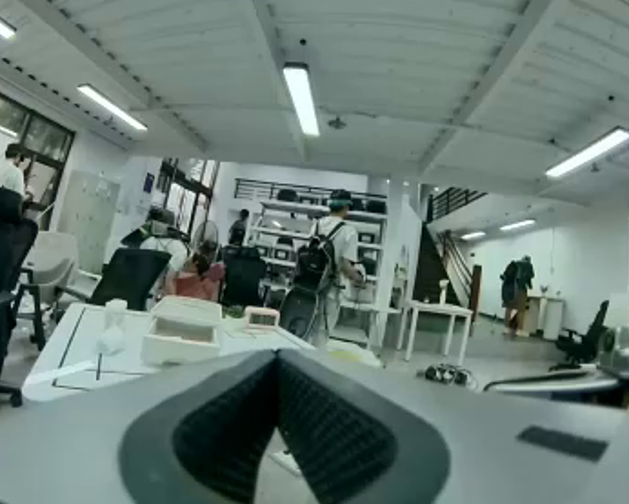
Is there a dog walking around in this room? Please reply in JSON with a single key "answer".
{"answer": "no"}
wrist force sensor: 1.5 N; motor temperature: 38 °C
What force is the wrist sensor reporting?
1.5 N
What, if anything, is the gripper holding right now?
The gripper doesn't appear to be holding anything.
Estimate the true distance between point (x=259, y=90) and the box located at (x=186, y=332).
2.87 meters
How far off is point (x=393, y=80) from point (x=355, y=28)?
0.74 meters
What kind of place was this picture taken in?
An open office or workshop space
